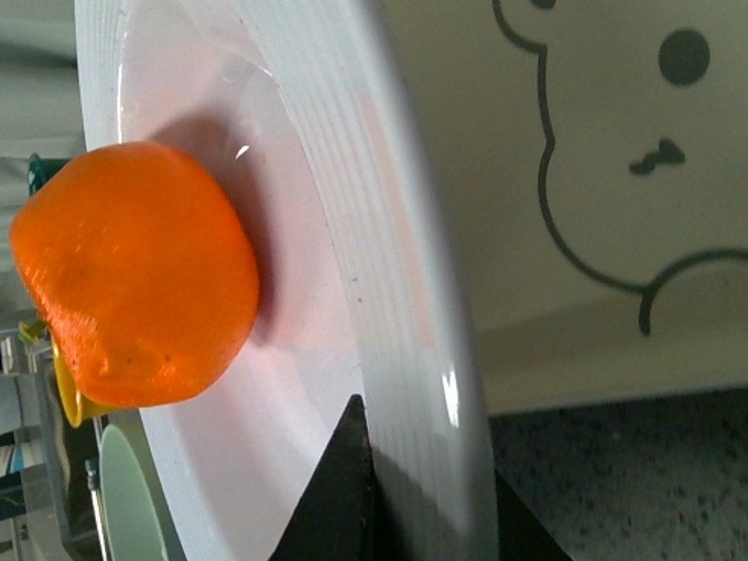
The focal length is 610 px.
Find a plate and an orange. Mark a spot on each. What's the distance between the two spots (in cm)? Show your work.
Plate: pixel (172, 47), depth ≈ 15.9 cm
Orange: pixel (133, 251), depth ≈ 14.1 cm
Offset in the image plane ≈ 5.5 cm
Depth offset = 15.9 - 14.1 = 1.8 cm
Distance = sqrt(offset in the image plane^2 + depth offset^2) = sqrt(5.5^2 + 1.8^2) = 5.8 cm
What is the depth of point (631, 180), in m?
0.117
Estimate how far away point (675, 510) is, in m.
0.128
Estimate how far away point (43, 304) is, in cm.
14.0
